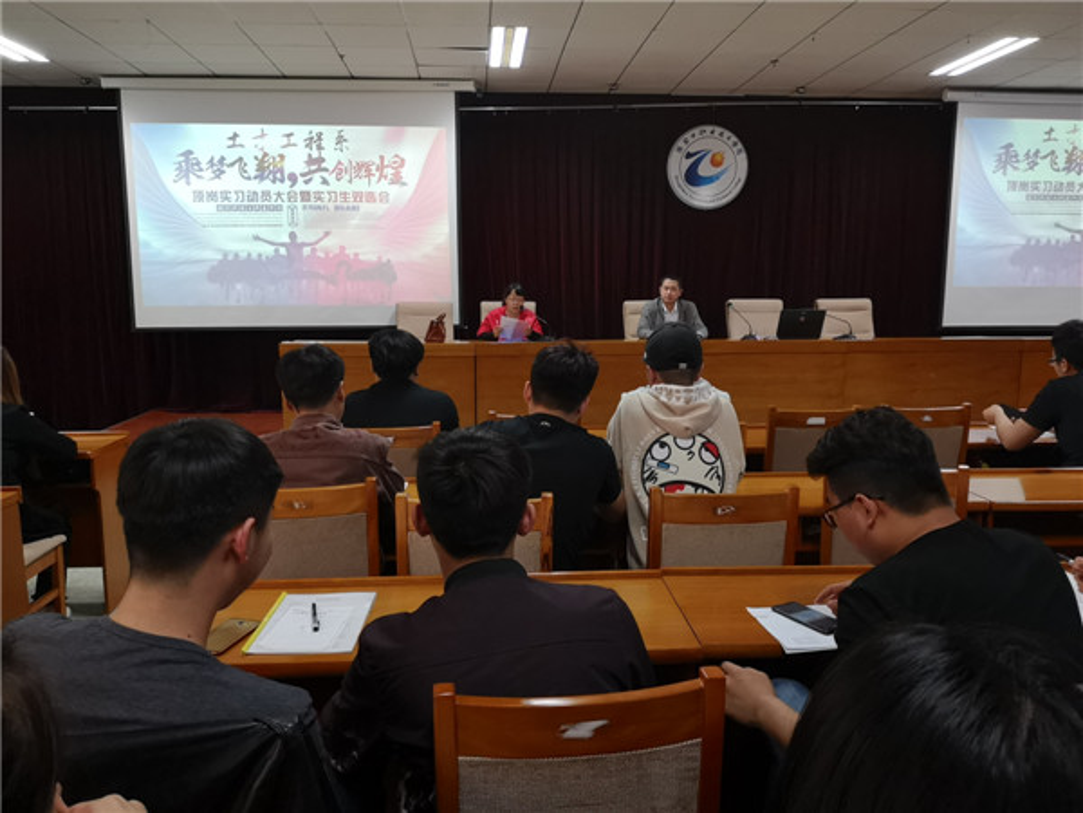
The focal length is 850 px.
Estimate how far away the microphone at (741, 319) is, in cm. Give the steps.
Edges: (731, 300), (731, 338)
Actual size across the line of sight ≈ 31.6 cm
Size in the image = 338 − 300 = 38 px
Distance from the camera = focal length × actual size ÷ size in the image = 850 × 31.6 ÷ 38 = 706.8 cm
